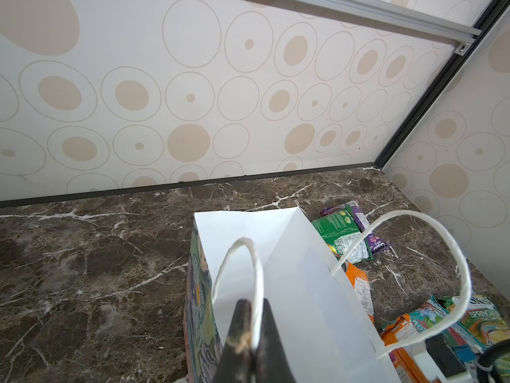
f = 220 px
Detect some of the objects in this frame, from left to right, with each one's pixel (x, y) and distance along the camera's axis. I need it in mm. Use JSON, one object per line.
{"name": "green snack packet", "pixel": [339, 229], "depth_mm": 523}
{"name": "orange snack packet", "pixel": [358, 278], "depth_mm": 465}
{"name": "purple snack packet", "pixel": [375, 244], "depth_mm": 548}

